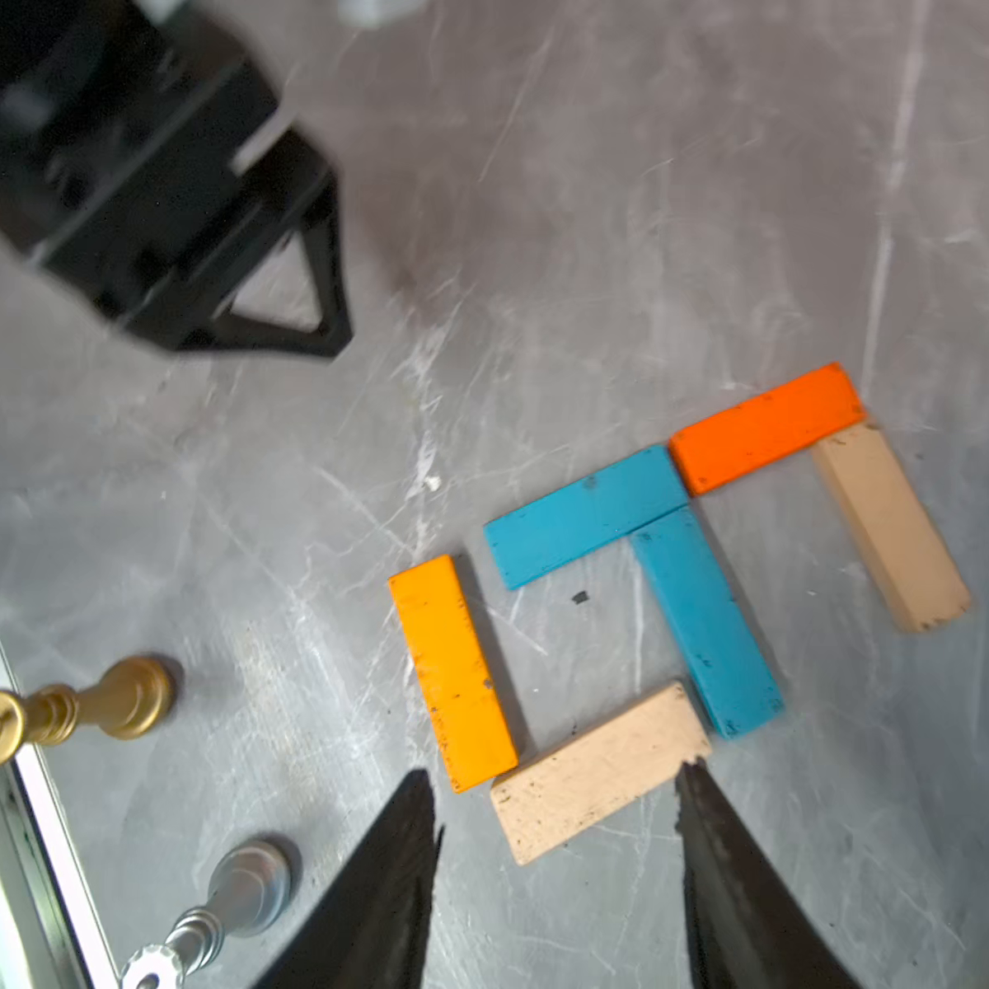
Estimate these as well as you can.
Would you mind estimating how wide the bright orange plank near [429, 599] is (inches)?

Approximately 1.1 inches.

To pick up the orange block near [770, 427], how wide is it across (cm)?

Approximately 2.9 centimetres.

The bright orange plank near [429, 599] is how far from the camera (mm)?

Approximately 240 millimetres.

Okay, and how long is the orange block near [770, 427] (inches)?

Approximately 3.7 inches.

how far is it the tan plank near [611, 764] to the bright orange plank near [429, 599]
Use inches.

Approximately 3.9 inches.

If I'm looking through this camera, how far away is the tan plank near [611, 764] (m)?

Approximately 0.228 metres.

